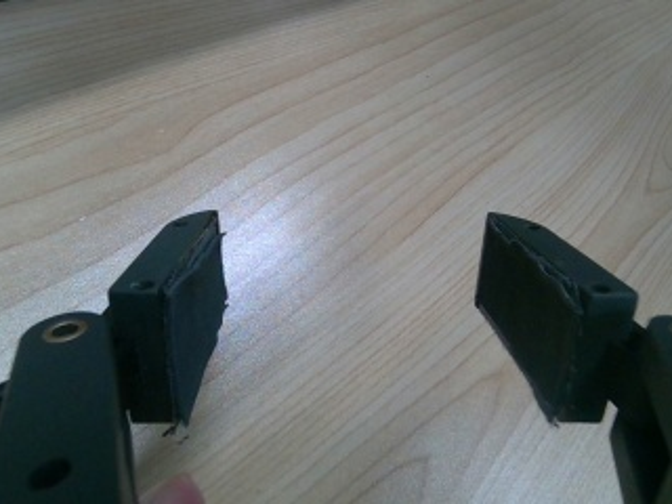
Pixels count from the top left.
How far does the surface at (551, 206) lie from the point of view of this shot? Answer in cm. No need to be exact. Leave out the unit.
20
camera-to-surface at (664, 124) minus camera-to-surface at (135, 282)? Answer in cm. No need to be exact. Leave out the unit.
18
How distant is the surface at (664, 124) from the surface at (135, 282)? Answer in cm. No need to be exact. Leave out the unit.
29
What's the camera's distance to the surface at (660, 55)? Answer in cm. No need to be exact. Leave out the unit.
29
